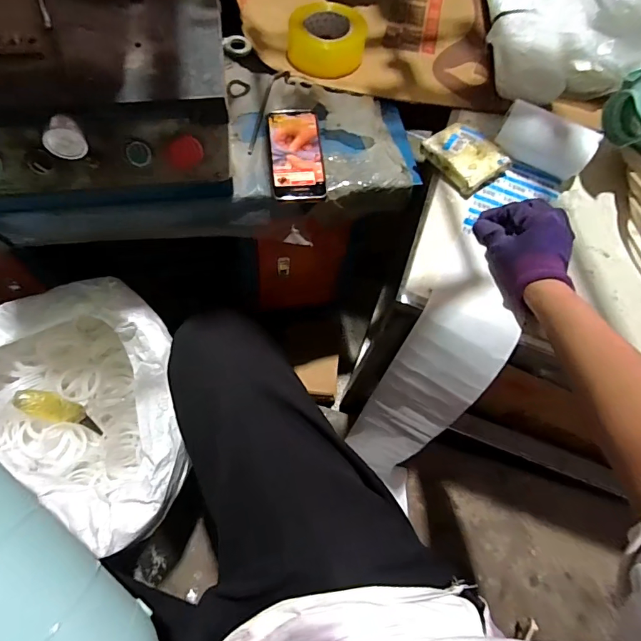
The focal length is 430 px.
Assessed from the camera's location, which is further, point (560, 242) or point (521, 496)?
point (521, 496)

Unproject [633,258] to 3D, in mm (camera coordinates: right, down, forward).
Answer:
(399, -82, 589)

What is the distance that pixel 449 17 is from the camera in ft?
2.567

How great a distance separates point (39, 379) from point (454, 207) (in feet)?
2.219

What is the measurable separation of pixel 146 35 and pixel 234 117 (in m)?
0.187

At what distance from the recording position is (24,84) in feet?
1.415

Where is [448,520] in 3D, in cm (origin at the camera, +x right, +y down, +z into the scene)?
(24.9, 39.5, 89.6)

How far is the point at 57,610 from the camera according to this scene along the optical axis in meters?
0.280

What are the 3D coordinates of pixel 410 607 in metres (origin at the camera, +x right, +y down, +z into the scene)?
(0.079, 0.259, 0.409)

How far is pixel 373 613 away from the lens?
1.297 feet

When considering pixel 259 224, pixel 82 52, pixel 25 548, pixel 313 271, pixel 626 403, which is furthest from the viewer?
pixel 313 271

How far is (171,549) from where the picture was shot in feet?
2.662

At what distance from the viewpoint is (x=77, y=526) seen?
504 mm

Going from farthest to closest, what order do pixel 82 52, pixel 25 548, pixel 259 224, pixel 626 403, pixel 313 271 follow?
pixel 313 271, pixel 259 224, pixel 82 52, pixel 626 403, pixel 25 548

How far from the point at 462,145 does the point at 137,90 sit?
1.410ft

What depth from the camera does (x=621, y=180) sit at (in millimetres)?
628

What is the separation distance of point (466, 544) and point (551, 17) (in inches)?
36.99

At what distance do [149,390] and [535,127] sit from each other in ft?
2.111

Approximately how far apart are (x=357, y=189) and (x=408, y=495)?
0.616m

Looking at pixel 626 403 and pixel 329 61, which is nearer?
pixel 626 403

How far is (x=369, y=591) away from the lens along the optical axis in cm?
42.3

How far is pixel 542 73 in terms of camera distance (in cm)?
64.6
